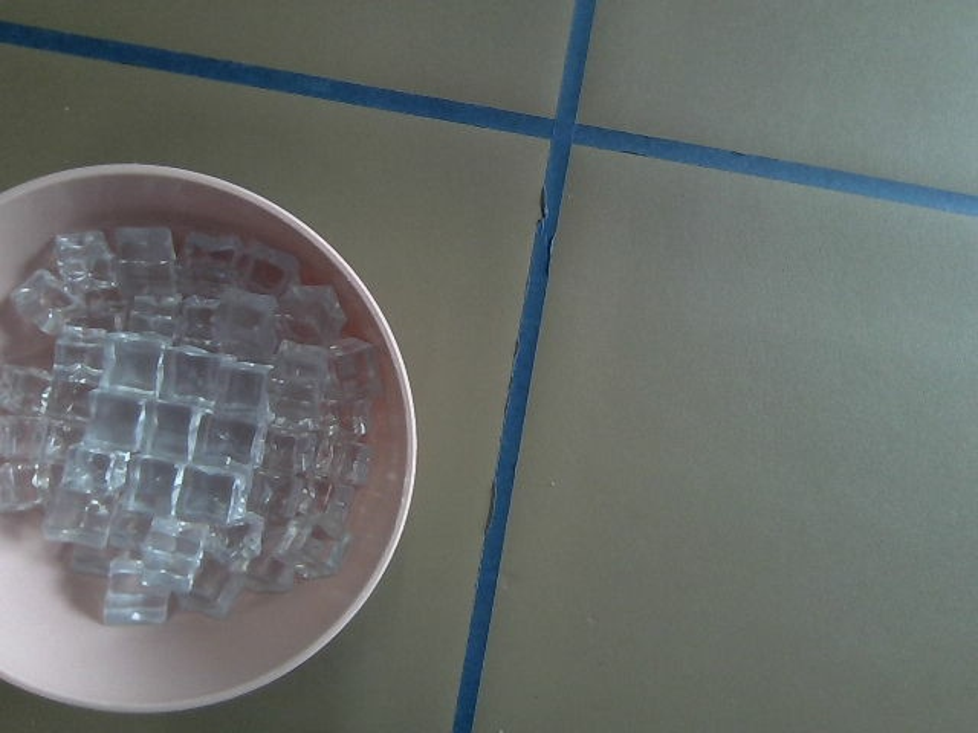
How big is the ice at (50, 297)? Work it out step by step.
True size ≈ 2.2 cm
Edges: (29, 319), (64, 284)
Size in the image = √((64 − 29)² + (319 − 284)²) = 49 px
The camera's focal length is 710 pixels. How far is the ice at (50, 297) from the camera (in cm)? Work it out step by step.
Distance from the camera = focal length × true size / size in the image = 710 × 2.2 / 49 = 31.9 cm
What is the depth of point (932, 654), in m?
0.378
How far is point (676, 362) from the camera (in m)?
0.362
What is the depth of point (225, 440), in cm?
30.2
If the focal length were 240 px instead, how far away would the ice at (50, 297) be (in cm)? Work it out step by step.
Distance from the camera = focal length × true size / size in the image = 240 × 2.2 / 49 = 10.8 cm
